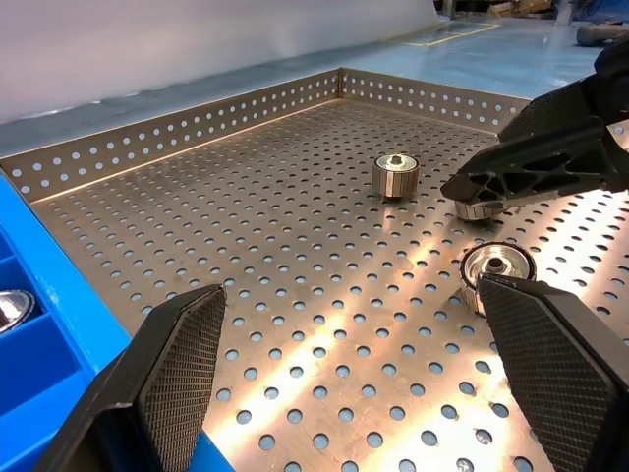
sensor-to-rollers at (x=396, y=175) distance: 11.4 in
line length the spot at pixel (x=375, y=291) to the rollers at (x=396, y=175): 4.3 in
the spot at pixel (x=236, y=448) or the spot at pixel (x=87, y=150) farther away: the spot at pixel (x=87, y=150)
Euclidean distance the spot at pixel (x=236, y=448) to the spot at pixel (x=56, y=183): 11.3 in
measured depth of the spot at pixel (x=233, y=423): 6.2 in
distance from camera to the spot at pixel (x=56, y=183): 12.7 in
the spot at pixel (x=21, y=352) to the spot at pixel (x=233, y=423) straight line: 3.5 in
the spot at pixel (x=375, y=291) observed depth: 8.6 in
